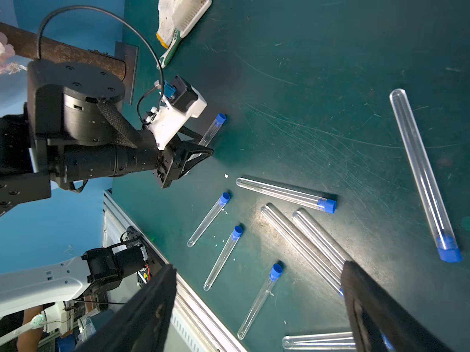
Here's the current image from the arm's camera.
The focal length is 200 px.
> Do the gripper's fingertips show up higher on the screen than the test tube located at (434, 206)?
No
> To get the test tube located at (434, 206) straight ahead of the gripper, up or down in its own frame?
Down
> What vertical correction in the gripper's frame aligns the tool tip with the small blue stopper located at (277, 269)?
Down 6.9in
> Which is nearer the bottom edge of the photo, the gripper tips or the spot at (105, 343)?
The spot at (105, 343)
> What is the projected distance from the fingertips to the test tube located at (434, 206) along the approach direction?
3.7in
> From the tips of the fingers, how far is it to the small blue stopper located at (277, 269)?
8.8in
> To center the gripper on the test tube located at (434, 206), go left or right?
Right
